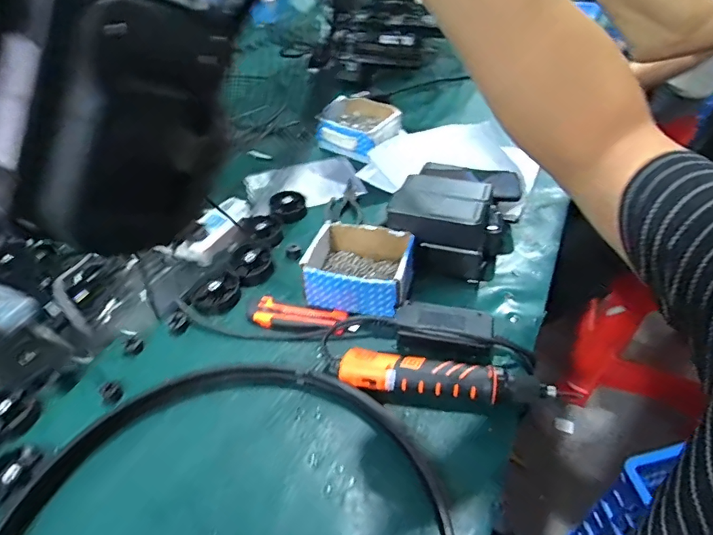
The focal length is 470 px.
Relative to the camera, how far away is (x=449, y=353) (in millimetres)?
582

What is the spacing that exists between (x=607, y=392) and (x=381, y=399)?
0.941m

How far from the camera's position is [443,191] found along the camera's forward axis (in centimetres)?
68.1

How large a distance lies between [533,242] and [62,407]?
684mm

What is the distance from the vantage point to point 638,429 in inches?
40.65

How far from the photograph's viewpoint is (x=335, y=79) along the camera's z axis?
3.805ft

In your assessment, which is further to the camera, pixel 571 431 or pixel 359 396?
pixel 571 431

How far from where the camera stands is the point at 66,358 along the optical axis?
1.992ft

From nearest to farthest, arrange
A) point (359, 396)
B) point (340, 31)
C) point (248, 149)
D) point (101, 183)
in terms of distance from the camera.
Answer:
1. point (101, 183)
2. point (359, 396)
3. point (248, 149)
4. point (340, 31)

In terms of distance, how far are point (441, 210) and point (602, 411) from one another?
36.22 inches

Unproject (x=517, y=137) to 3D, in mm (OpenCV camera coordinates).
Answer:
(132, -106, 388)

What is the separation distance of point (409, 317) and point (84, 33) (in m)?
0.472

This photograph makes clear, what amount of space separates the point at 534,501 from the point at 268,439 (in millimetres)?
866

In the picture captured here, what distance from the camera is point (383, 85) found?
1.123m

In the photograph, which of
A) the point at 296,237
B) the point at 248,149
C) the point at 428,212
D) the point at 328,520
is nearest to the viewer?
the point at 328,520

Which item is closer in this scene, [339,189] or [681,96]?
[339,189]

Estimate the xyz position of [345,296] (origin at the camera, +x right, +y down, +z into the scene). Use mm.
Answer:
(-14, 38, 623)

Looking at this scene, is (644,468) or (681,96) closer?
(644,468)

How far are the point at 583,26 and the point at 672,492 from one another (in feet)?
0.991

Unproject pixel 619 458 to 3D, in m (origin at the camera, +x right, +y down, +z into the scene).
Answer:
(0.571, 0.414, 1.028)

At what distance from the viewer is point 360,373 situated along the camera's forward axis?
1.809 feet

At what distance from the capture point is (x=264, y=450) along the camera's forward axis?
0.523m

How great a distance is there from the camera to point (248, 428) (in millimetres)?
538
